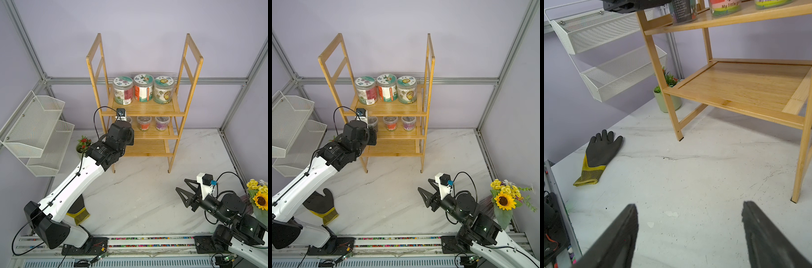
camera-to-seed container seen at column 683, row 3 distance - 32.2 cm
end effector lateral offset to the seed container seen at column 683, row 3 - Left 1.4 cm
